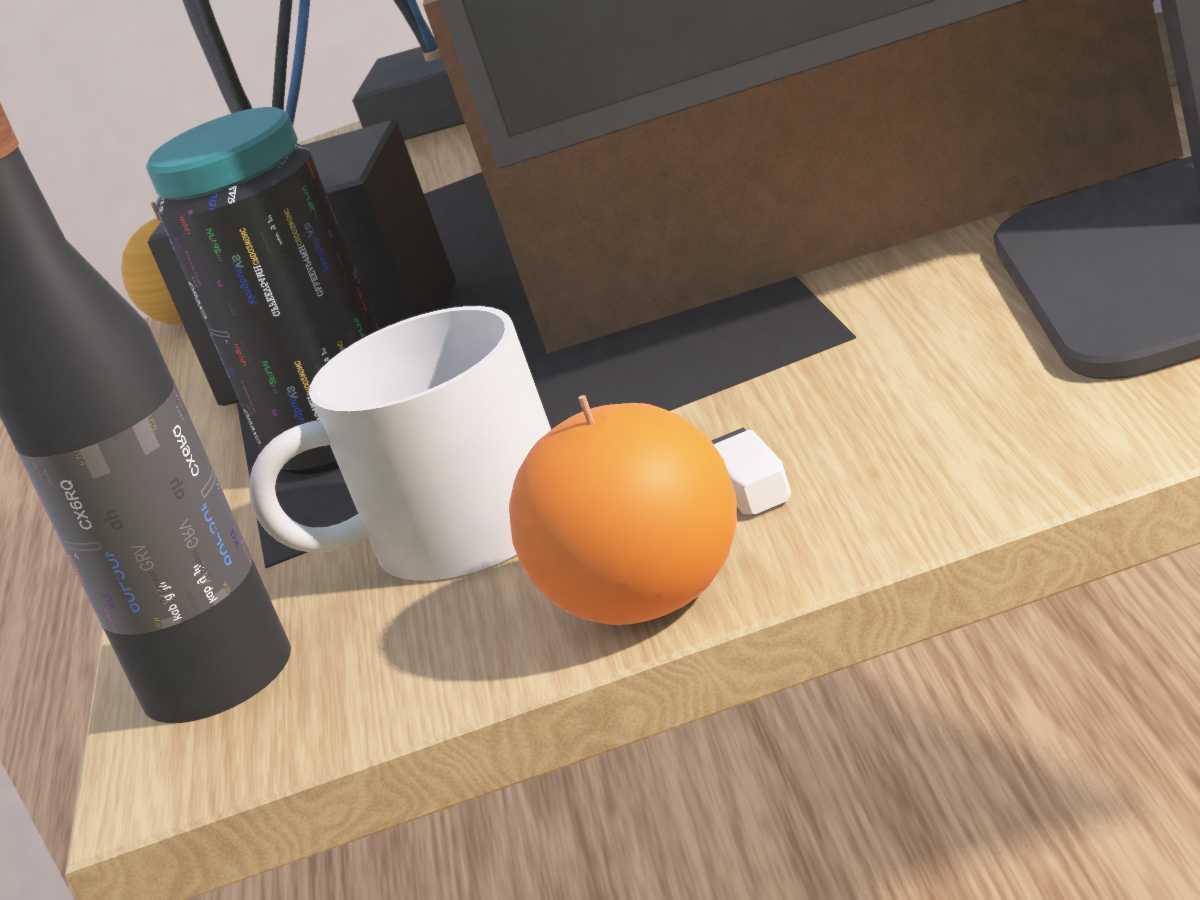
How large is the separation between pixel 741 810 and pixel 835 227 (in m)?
0.901

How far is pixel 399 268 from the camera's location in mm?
1011

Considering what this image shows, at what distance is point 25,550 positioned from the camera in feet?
8.933

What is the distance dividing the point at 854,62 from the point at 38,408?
15.58 inches

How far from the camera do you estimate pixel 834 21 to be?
808mm

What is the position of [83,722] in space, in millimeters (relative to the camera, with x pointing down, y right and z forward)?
(289, -548, 2265)

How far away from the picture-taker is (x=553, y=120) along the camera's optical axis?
2.689 ft

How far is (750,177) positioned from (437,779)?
0.346 m

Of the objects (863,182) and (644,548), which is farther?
(863,182)

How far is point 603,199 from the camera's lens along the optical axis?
952mm

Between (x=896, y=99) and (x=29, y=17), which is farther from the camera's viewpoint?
(x=29, y=17)

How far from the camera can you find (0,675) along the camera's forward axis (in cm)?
242.7

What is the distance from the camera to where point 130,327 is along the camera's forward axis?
74.0 cm

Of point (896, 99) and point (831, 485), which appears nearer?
point (831, 485)

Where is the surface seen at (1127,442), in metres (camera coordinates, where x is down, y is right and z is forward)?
(-0.003, 0.186, 0.751)

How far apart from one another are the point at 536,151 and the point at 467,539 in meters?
0.152

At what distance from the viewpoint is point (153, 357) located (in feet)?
2.450
